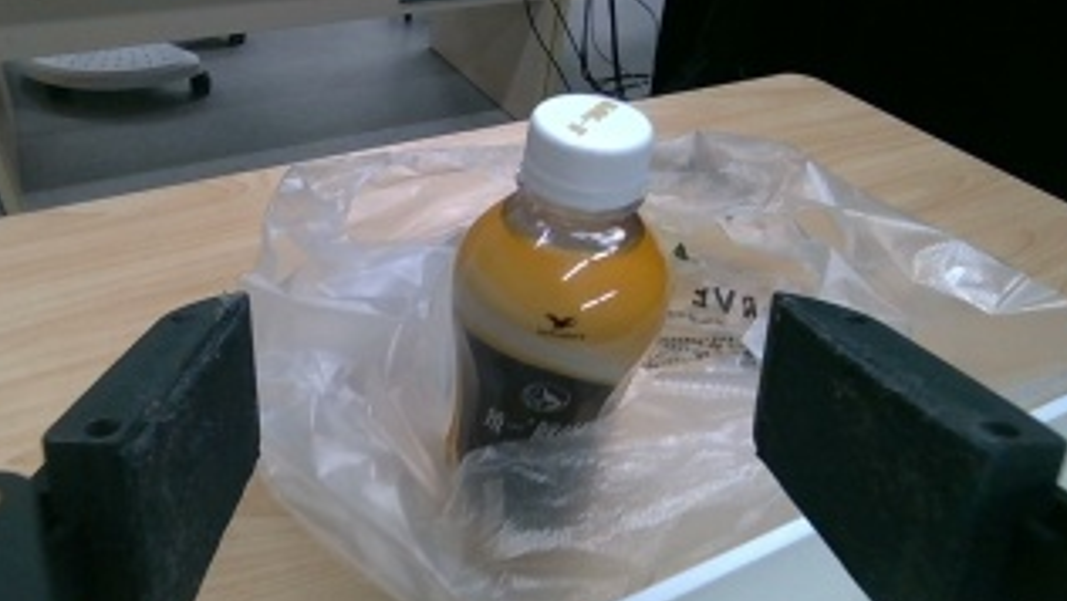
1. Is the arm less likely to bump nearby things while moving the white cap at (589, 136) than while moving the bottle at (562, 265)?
yes
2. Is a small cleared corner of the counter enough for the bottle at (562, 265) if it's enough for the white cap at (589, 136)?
no
